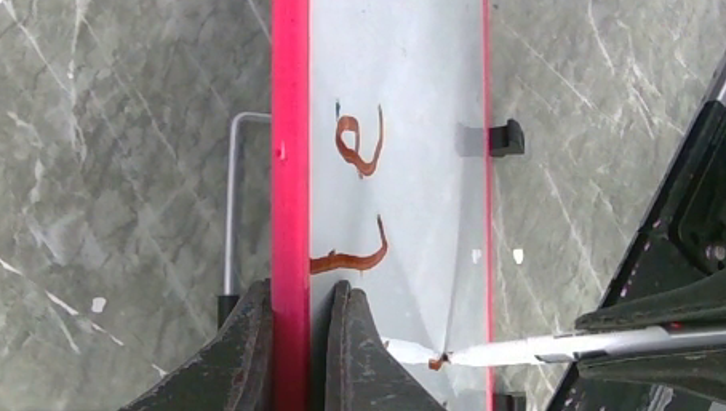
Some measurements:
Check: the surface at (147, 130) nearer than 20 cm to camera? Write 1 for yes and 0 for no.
0
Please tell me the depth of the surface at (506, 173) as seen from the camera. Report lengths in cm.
42.6 cm
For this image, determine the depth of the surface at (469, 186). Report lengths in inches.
12.7 in
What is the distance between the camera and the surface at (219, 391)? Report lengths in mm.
87 mm
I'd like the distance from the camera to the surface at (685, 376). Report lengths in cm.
21.9 cm
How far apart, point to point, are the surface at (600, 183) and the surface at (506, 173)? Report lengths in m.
0.079 m
